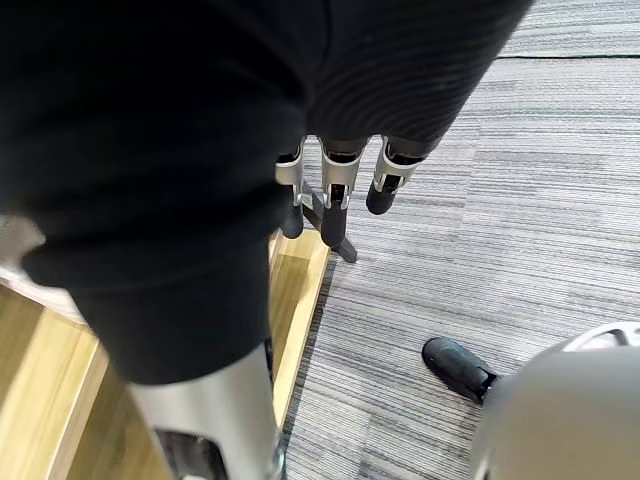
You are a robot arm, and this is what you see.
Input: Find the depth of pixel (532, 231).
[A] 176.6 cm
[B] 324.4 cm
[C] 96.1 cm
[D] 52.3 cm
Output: D
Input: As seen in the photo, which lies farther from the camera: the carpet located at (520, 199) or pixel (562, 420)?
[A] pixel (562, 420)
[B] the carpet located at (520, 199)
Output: B
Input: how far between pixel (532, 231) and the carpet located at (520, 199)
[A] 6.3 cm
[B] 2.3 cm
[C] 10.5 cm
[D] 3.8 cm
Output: A
